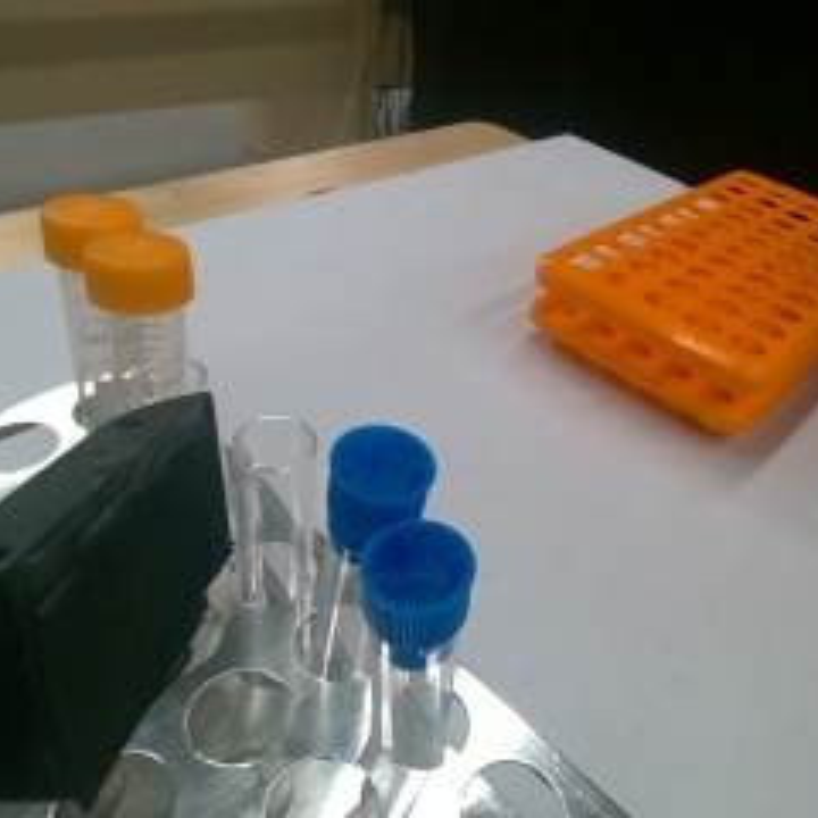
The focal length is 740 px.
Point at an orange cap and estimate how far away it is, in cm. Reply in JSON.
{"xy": [134, 264], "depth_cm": 14.7}
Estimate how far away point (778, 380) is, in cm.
32.3
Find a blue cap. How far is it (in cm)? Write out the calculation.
Location: (417, 567)
Endpoints: (419, 519), (419, 666)
Size in the image = 666 - 519 = 147 px
True size ≈ 2.1 cm
Depth = focal length * true size / size in the image = 740 * 2.1 / 147 = 10.6 cm
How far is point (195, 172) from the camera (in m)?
2.077
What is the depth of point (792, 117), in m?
1.096
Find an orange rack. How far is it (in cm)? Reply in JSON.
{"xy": [707, 294], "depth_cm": 35.7}
